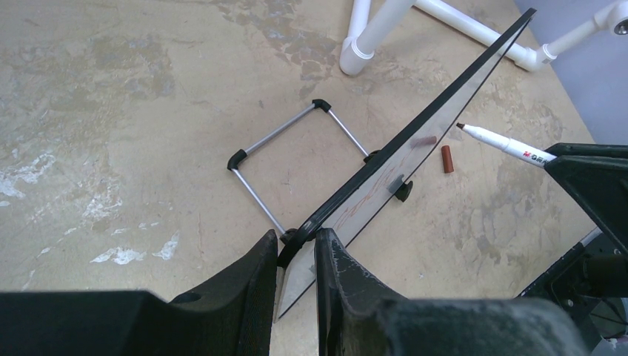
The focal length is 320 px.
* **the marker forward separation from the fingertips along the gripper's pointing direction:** 6.1 centimeters
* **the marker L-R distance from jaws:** right 14.0 centimeters
